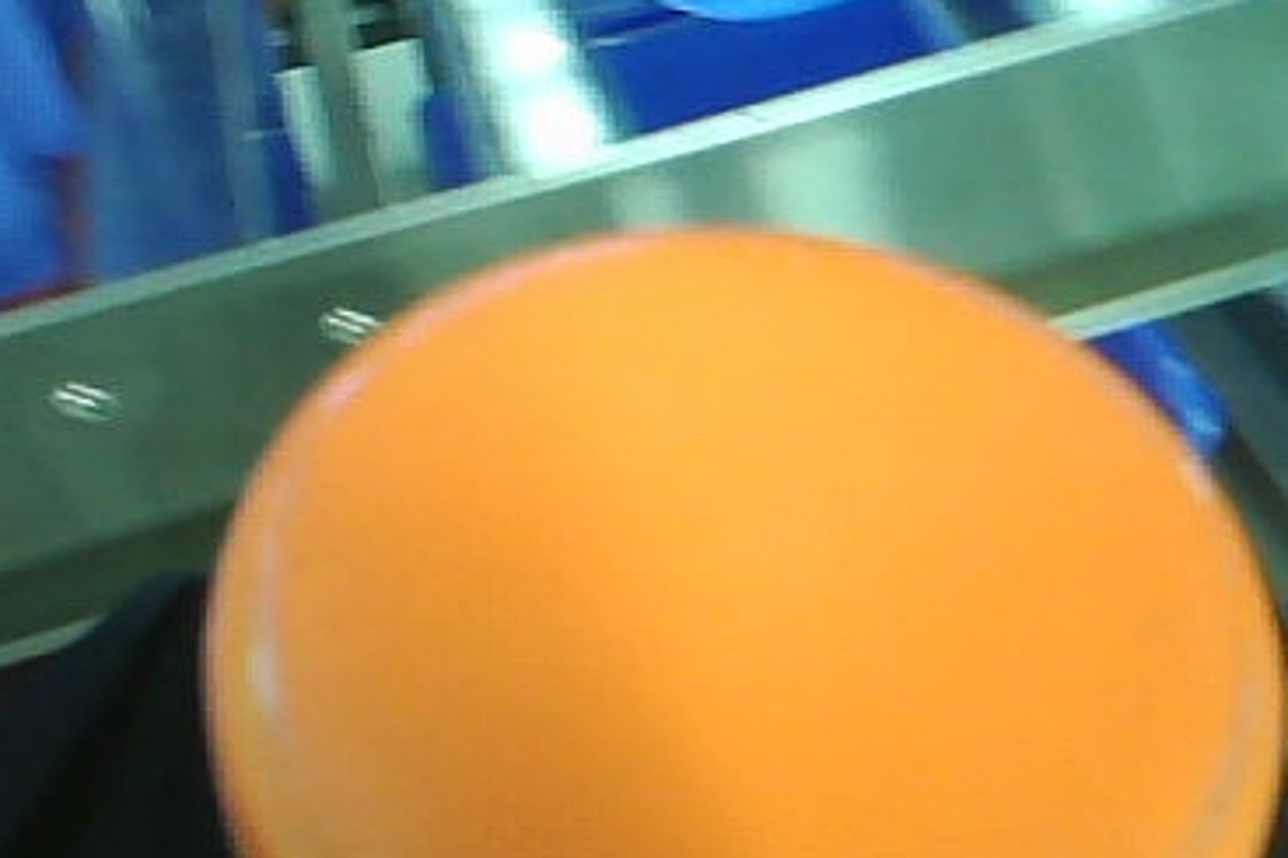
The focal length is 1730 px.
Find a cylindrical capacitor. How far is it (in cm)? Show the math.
Pixel: (747, 646)
Edges: (204, 667), (1286, 667)
Apparent size = 1286 - 204 = 1082 px
True size: about 4.8 cm
Depth = focal length * true size / apparent size = 1730 * 4.8 / 1082 = 7.7 cm
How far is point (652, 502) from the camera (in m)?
0.081
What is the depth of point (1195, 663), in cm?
7.6
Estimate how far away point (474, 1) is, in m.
0.492
